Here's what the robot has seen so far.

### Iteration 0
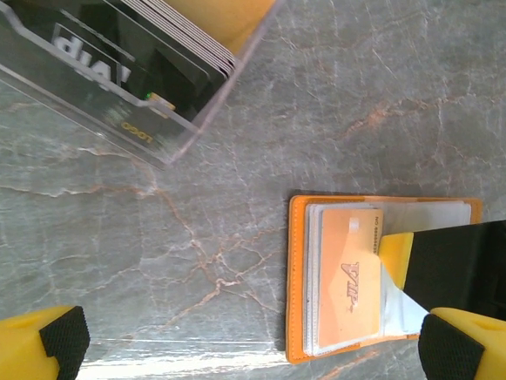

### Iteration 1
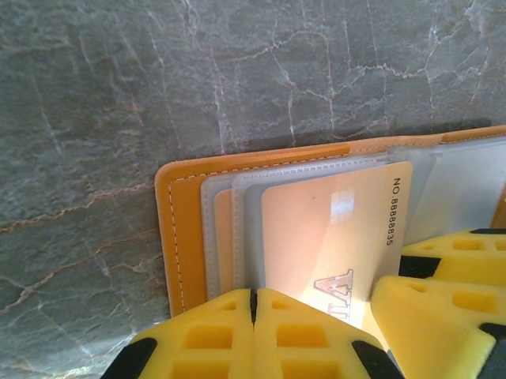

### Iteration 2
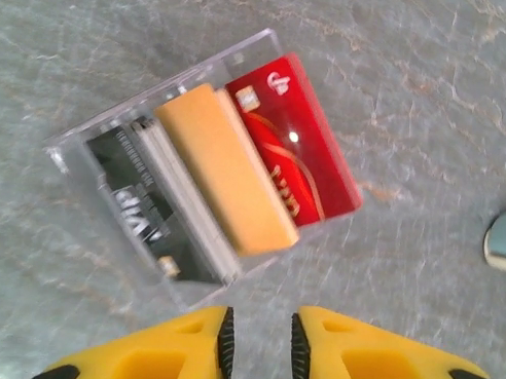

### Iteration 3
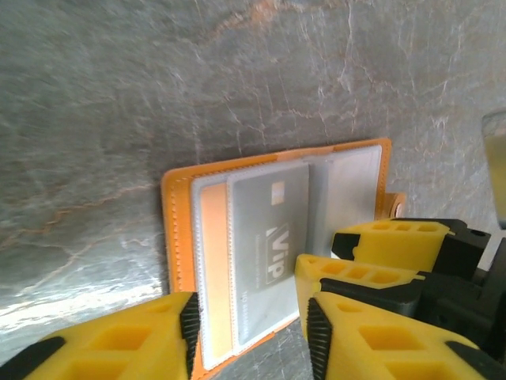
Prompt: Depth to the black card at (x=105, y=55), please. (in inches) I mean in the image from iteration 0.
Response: 5.4 inches.

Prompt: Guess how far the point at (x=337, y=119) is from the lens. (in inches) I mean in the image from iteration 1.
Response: 3.8 inches.

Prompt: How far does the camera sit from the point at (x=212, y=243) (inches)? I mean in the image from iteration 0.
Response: 7.7 inches.

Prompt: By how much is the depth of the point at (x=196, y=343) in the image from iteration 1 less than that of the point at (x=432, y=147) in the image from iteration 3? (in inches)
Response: 7.7 inches.

